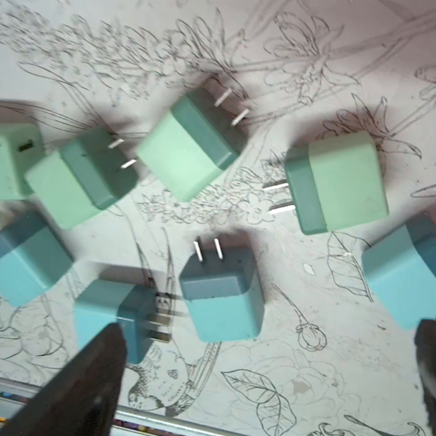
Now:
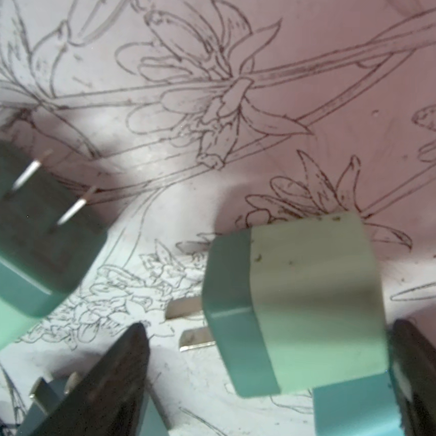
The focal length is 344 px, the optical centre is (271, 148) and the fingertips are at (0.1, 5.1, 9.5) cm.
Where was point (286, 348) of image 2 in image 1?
[327, 188]
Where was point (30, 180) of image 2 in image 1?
[220, 104]
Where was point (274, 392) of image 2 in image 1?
[323, 229]
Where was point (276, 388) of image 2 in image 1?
[324, 225]
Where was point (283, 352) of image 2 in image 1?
[326, 191]
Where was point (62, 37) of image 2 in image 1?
[240, 36]
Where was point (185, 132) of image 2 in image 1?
[293, 84]
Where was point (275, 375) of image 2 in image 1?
[323, 212]
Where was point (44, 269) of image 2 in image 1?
[227, 142]
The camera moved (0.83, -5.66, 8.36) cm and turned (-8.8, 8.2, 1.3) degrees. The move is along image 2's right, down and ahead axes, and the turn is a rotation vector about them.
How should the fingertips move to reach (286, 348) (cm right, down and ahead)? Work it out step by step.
Match in image 1: (327, 188)
Lens distortion: small
With the camera's turn undone = (327, 188) rotated by (8.8, -8.2, -1.3) degrees = (277, 134)
Disparity in y = 134 − 348 = -214 px
Pixels from centre = 134 − 148 = -14 px
Depth = (focal length × move down − pixels from centre × move ahead) ÷ disparity = (344 × (-5.66) − (-14) × 8.36) ÷ (-214) = (-1947.04 − (-117.04)) ÷ (-214) = -1830 ÷ (-214) = 8.6 cm
Right of the camera ≈ 0.4 cm
Down from the camera ≈ 4.7 cm
Offset = (right, down, depth) − fingertips = (0.4, 4.7, 8.6) − (0.1, 5.1, 9.5) = (0.3, -0.4, -0.9) cm
Between the fingers? yes
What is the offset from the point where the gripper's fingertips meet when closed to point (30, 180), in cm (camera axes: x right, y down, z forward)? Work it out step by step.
Match in image 1: (220, 104)
Lens distortion: small
With the camera's turn undone = (220, 104) rotated by (8.8, -8.2, -1.3) degrees = (164, 48)
Disparity in x = 164 − 30 = 134 px
Pixels from centre = 164 − 271 = -107 px
Depth = (focal length × move right − pixels from centre × move ahead) ÷ disparity = (344 × 0.83 − (-107) × 8.36) ÷ 134 = (285.52 − (-894.52)) ÷ 134 = 1180.04 ÷ 134 = 8.8 cm
Right of the camera = (x − centre x) × depth ÷ focal length = (30 − 271) × 8.8 ÷ 344 = -6.2 cm
Down from the camera = (y − centre y) × depth ÷ focal length = (180 − 148) × 8.8 ÷ 344 = 0.8 cm
Offset = (right, down, depth) − fingertips = (-6.2, 0.8, 8.8) − (0.1, 5.1, 9.5) = (-6.3, -4.3, -0.7) cm
Between the fingers? no
